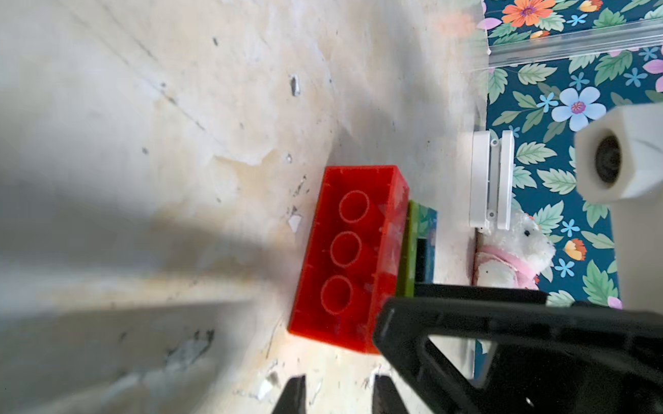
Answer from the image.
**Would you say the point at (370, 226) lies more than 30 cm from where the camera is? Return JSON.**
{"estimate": false}

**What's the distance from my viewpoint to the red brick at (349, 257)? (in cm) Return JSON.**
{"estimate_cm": 12.7}

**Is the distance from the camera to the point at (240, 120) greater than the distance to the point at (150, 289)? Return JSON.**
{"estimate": true}

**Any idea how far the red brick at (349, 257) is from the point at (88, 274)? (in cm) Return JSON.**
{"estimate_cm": 7.9}

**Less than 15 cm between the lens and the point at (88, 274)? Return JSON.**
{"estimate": true}

